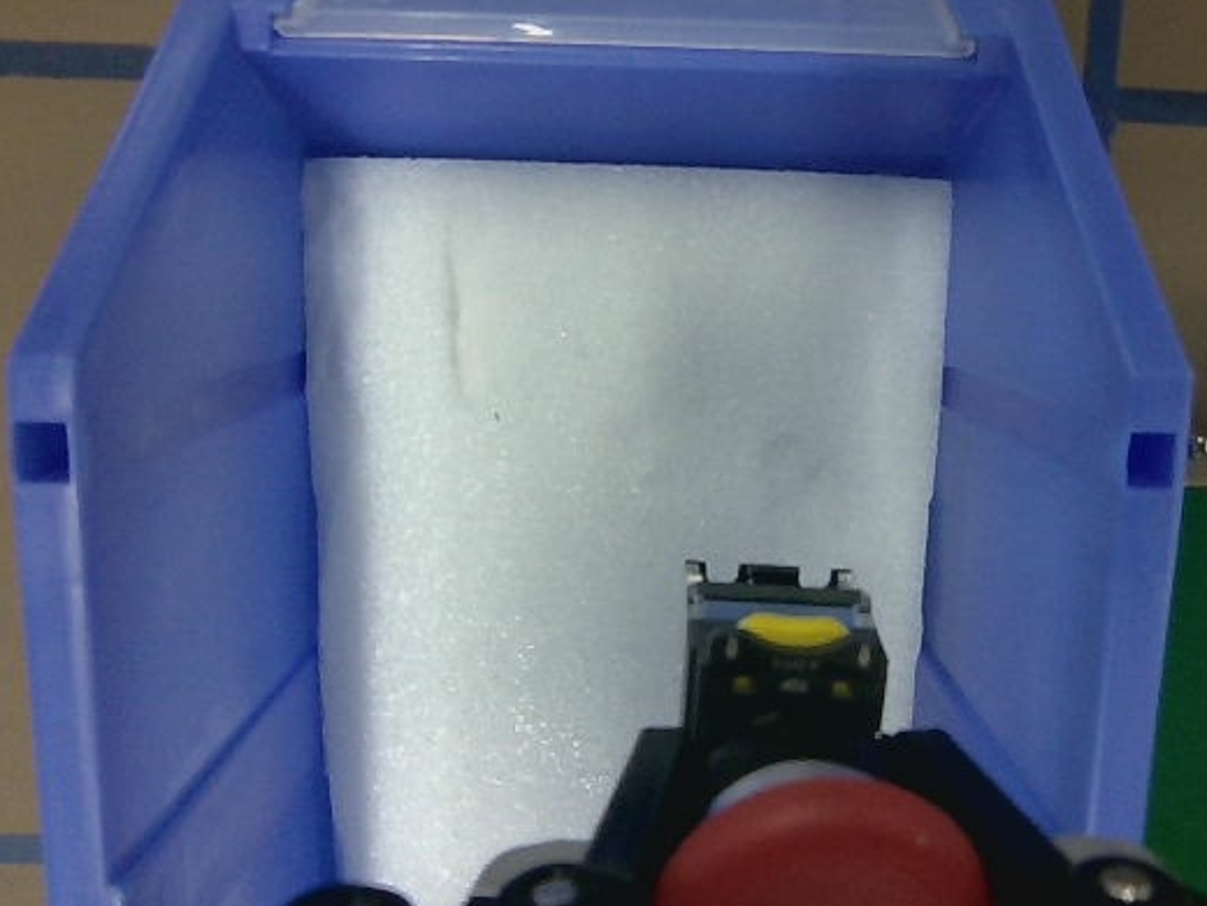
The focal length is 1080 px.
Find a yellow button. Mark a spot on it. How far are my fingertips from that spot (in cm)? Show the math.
Where the fingertips would meet: at (790, 790), depth: about 16.0 cm
Yellow button: at (781, 630), depth: about 15.7 cm
Ahead = object depth - fingertip depth = 15.7 - 16.0 = -0.3 cm
Right of the fingertips: about -0.2 cm
Down from the fingertips: about -2.4 cm
Total distance = sqrt(ahead^2 + right^2 + down^2) = sqrt((-0.3)^2 + (-0.2)^2 + (-2.4)^2) = 2.4 cm
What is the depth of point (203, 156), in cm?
22.5
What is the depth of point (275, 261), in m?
0.266
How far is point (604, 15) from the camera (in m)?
0.244
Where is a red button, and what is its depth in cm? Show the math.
Location: (822, 865)
Edge pixels: (667, 867), (980, 867)
Apparent size = 980 - 667 = 313 px
Real size: about 3.3 cm
Distance = focal length * real size / apparent size = 1080 * 3.3 / 313 = 11.4 cm
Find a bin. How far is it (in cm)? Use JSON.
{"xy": [156, 365], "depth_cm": 20.9}
